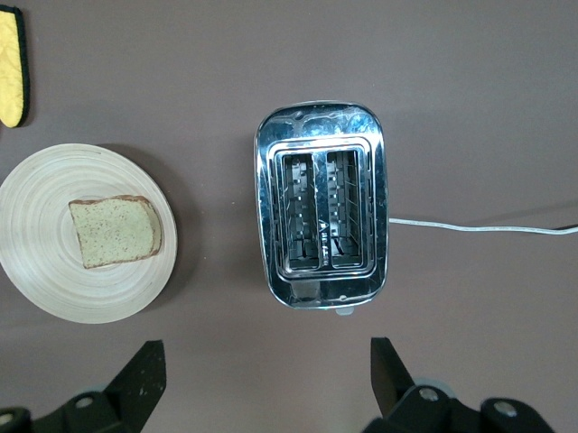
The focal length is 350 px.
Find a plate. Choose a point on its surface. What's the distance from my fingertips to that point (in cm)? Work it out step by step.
Where the fingertips would meet: pixel (268, 345), depth ≈ 16.4 cm
Plate: pixel (41, 261), depth ≈ 59.8 cm
Forward = object depth - fingertip depth = 59.8 - 16.4 = 43.4 cm
Right of the fingertips ≈ -42.1 cm
Down from the fingertips ≈ 1.5 cm
Distance = √(forward² + right² + down²) = √(43.4² + (-42.1)² + 1.5²) = 60.5 cm
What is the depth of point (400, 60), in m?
0.551
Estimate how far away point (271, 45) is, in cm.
55.1
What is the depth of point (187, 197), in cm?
59.5
